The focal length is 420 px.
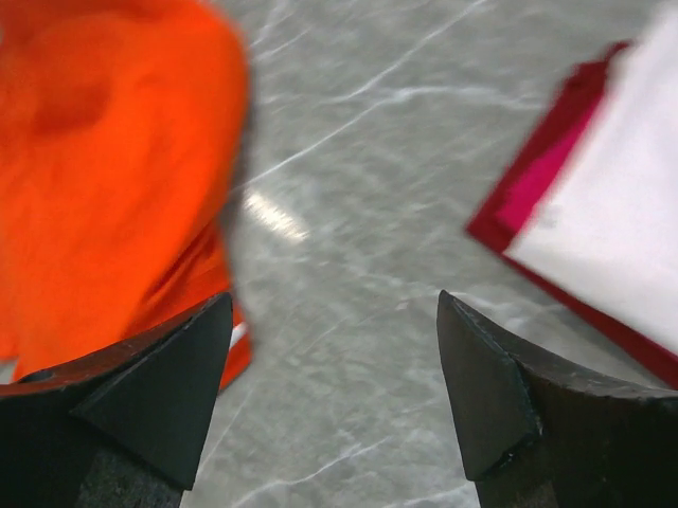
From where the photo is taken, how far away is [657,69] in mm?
290

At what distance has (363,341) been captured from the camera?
32.8 cm

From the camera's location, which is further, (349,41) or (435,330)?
(349,41)

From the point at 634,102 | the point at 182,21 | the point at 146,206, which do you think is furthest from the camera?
the point at 182,21

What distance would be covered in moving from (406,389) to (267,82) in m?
0.287

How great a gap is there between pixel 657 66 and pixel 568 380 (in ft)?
1.051

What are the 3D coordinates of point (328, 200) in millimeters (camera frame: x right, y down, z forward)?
(-15, -43, 349)

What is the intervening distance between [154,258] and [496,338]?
11.47 inches

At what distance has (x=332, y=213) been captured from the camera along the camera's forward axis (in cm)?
34.7

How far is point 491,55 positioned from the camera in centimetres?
37.4

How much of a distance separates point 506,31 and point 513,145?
0.113m

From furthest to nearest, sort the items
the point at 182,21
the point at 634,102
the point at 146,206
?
1. the point at 182,21
2. the point at 146,206
3. the point at 634,102

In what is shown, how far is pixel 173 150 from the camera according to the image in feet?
1.143

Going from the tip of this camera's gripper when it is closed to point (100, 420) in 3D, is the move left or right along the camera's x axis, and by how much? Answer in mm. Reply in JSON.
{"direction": "left", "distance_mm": 37}

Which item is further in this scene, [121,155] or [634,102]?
[121,155]

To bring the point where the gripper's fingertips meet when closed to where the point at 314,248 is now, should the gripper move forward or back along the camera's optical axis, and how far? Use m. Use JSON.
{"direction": "forward", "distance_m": 0.193}

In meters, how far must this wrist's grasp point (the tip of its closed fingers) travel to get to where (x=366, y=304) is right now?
0.187

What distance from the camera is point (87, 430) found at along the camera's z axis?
6.8 cm

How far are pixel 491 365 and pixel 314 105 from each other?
320mm

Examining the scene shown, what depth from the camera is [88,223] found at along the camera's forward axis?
332 millimetres

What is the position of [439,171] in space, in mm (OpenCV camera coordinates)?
(78, -68, 354)

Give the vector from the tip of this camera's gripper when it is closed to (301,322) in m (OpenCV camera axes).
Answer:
(-0.031, 0.037, 0.182)

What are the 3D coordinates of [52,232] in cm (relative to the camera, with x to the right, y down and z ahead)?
(-23.5, -1.6, 32.9)

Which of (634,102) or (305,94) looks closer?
(634,102)

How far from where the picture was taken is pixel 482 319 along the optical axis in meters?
0.118

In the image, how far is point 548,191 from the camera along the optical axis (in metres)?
0.311

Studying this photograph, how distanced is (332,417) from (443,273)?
14.2 centimetres
